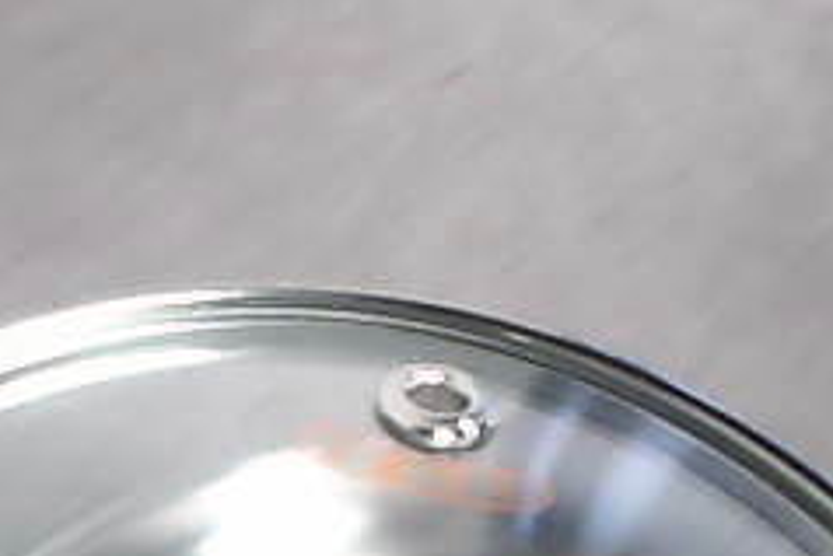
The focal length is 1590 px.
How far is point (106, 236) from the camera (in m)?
0.481
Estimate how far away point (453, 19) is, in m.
0.557
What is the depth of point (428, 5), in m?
0.560
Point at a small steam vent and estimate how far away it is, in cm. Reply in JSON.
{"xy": [435, 403], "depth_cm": 17.6}
